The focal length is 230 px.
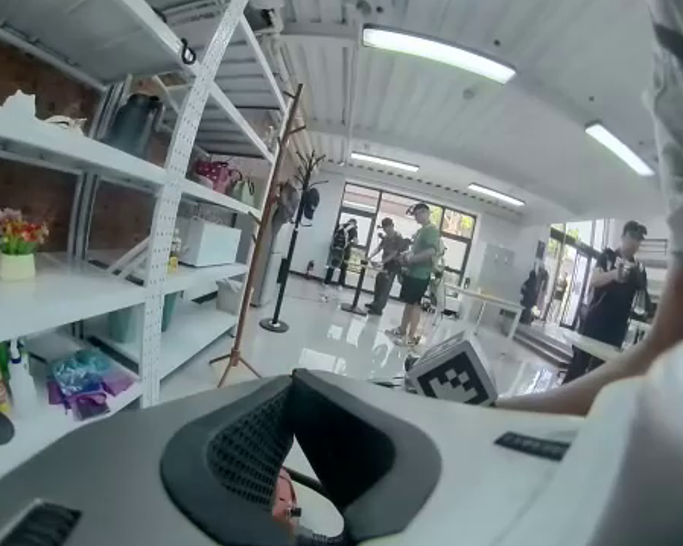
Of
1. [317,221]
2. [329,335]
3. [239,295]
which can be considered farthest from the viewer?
[317,221]

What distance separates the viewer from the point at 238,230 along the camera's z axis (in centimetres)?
142.5

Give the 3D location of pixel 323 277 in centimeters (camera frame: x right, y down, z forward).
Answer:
(-37.6, 9.7, 481.5)

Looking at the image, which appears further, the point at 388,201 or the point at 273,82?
the point at 388,201

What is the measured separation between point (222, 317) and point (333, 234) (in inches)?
133.52

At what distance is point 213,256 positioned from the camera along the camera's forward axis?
3.925ft

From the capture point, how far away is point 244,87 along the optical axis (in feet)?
3.94

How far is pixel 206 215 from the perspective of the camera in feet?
5.77

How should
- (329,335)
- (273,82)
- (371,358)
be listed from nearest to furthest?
(273,82) → (371,358) → (329,335)

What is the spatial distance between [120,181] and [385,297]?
3554mm

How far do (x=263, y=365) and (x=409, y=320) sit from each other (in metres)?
2.16

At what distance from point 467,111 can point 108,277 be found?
11.898 ft

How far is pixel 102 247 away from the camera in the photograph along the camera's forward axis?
84.3cm

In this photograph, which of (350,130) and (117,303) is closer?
(117,303)

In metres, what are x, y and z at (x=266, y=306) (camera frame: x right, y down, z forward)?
(-0.896, 0.416, 2.672)

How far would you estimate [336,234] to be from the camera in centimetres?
458.6

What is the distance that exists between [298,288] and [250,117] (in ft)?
9.24

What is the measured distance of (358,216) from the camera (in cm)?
470.3

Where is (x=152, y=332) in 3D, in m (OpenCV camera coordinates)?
(-0.725, 0.244, 0.693)

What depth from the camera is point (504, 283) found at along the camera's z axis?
16.919ft

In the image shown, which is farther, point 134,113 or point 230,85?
point 230,85

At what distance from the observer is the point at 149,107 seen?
0.45 metres

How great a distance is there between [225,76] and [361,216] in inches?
149.50
